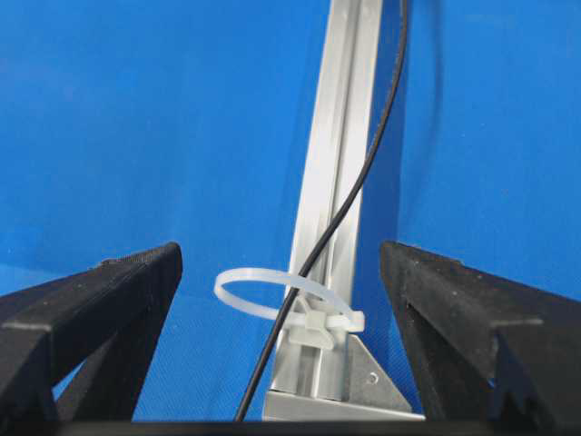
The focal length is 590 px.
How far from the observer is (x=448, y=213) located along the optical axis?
30.7 cm

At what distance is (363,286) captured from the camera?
287mm

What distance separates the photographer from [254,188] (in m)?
0.31

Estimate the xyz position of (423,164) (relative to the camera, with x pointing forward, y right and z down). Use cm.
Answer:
(32.0, 7.4, -3.3)

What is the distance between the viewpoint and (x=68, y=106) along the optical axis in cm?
33.3

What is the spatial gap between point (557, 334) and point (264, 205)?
0.23 metres

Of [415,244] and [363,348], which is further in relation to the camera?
[415,244]

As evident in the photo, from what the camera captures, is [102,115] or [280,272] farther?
[102,115]

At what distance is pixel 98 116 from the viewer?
33.0cm

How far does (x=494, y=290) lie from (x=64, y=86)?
0.999ft

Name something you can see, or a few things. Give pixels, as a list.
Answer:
- wire (359, 181)

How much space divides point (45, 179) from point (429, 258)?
24.4 cm

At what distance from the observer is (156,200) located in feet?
1.01

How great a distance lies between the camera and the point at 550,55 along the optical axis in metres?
0.36

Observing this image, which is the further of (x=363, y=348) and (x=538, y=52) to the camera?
(x=538, y=52)

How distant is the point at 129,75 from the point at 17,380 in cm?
29.9

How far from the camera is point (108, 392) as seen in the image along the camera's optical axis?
11.5cm

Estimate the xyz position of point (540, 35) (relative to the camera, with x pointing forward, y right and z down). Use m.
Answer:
(0.363, 0.156, -0.117)
